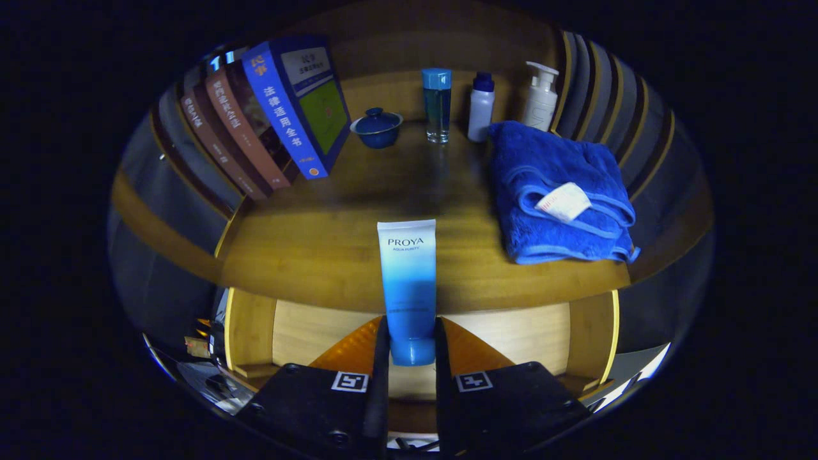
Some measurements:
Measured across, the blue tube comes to 1.2in.
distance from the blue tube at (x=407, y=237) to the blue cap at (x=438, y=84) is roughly 8.4in
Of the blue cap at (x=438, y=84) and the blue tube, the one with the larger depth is the blue cap.
